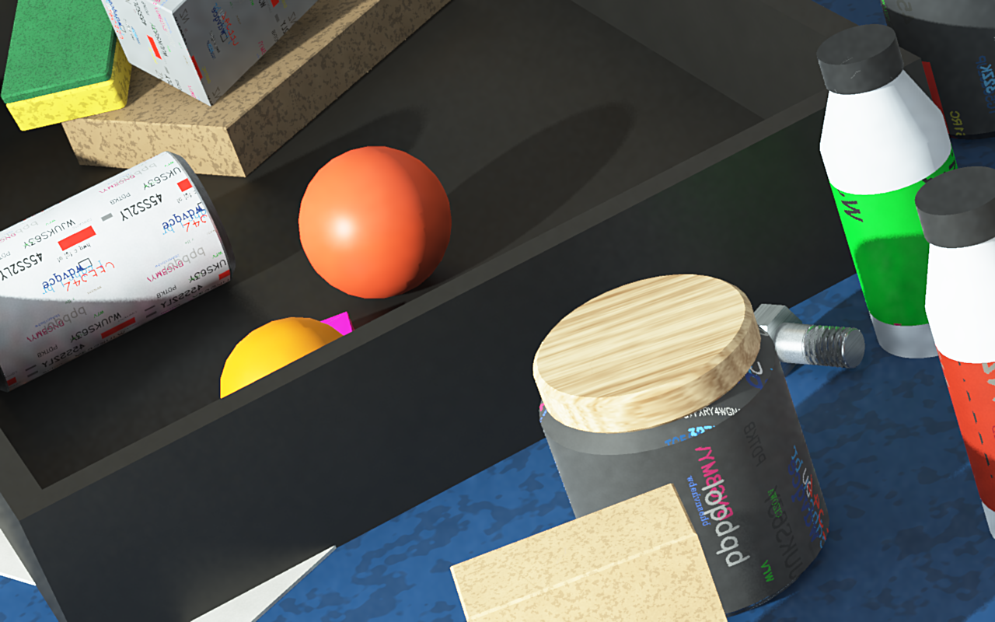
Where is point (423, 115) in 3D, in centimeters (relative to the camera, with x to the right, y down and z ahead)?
(-3.6, -9.6, 149.9)

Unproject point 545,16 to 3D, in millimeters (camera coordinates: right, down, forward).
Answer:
(24, -150, 1554)

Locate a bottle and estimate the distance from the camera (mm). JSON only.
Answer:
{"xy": [883, 177], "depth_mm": 1136}

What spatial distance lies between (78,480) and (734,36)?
0.390 m

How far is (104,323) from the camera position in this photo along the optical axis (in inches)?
53.92

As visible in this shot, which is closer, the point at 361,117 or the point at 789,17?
the point at 789,17

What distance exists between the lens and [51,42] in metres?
1.560

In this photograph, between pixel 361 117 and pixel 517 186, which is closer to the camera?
pixel 517 186

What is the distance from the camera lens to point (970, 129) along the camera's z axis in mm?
1300

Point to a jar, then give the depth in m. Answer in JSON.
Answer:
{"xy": [686, 424], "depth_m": 1.031}

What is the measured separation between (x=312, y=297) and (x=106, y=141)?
0.229 m

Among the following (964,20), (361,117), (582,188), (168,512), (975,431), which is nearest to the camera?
(975,431)

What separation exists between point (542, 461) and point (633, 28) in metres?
0.355

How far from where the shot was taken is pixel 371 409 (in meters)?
1.177

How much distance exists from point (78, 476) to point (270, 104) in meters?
0.401

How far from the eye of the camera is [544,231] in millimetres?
1356

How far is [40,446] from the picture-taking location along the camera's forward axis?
4.374ft

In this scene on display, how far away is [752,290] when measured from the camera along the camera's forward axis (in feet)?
4.030

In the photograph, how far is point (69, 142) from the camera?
1609 mm
